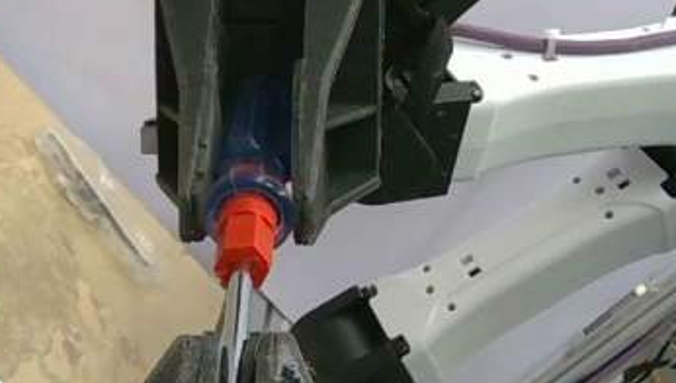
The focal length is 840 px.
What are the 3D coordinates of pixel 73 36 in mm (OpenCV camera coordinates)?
(-249, -145, 774)

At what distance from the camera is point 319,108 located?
0.688 feet

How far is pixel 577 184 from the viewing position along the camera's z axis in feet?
1.78

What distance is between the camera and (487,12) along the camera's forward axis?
29.99 inches

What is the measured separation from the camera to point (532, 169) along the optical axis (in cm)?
81.7

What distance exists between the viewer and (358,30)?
25.2 centimetres

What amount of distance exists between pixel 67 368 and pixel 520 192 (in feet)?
1.58

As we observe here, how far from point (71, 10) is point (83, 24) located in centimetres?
1.6

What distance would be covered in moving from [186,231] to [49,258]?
0.41m

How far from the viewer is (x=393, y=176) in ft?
1.25

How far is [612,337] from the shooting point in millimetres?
853

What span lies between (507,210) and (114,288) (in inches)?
15.53

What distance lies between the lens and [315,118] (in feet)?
0.68

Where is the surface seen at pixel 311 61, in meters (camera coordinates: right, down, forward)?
(-0.007, -0.034, 0.219)

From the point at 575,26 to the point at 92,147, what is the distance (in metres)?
0.46

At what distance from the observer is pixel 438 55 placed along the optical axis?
0.38 m

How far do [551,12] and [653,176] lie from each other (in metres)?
0.28

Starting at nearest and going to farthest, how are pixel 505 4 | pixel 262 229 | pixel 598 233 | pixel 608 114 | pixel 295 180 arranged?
pixel 262 229 → pixel 295 180 → pixel 608 114 → pixel 598 233 → pixel 505 4

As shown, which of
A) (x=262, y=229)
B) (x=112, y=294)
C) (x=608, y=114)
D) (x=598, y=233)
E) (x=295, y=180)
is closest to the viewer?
(x=262, y=229)

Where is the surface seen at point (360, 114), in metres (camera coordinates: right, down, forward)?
(0.006, -0.023, 0.253)

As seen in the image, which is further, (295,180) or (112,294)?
(112,294)

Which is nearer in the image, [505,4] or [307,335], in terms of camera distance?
[307,335]
